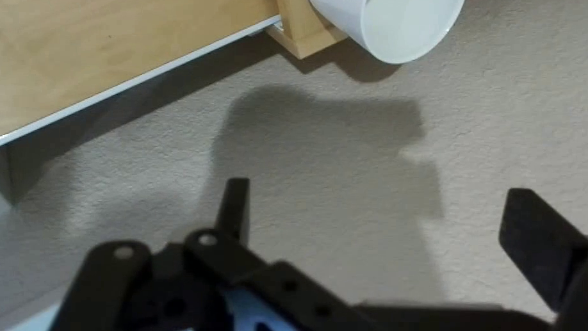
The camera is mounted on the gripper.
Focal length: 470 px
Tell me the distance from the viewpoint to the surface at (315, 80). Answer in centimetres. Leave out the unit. 56.8
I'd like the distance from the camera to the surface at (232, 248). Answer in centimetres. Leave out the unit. 11.2
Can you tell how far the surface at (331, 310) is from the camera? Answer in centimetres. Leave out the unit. 8.6
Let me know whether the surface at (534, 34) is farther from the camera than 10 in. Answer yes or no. Yes
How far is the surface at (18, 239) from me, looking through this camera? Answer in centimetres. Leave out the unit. 48.2
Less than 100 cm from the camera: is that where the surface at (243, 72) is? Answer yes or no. Yes
